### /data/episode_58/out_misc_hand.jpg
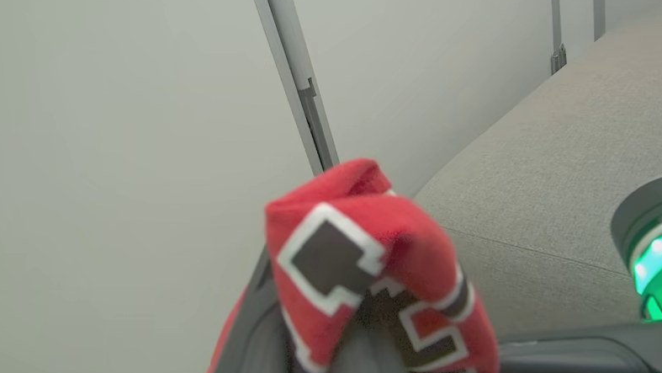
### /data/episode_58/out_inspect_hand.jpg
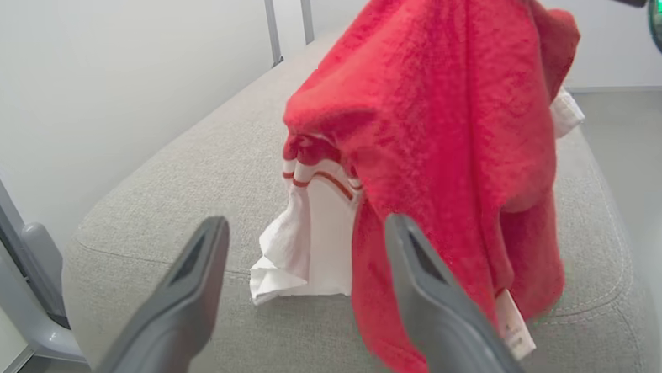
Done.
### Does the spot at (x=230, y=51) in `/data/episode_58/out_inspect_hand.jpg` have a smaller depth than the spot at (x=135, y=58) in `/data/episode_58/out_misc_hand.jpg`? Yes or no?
No.

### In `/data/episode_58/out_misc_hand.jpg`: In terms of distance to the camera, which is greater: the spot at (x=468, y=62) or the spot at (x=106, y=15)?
The spot at (x=468, y=62).

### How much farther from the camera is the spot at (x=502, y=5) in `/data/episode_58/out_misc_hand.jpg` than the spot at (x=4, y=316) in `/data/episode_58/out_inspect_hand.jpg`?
22.2 inches.

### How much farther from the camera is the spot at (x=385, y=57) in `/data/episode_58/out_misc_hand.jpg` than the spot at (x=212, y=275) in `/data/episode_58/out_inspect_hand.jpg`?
30.4 inches.

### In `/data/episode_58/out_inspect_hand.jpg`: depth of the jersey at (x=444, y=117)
7.0 inches.

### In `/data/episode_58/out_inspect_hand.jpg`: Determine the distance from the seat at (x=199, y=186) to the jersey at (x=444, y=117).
12.0 inches.

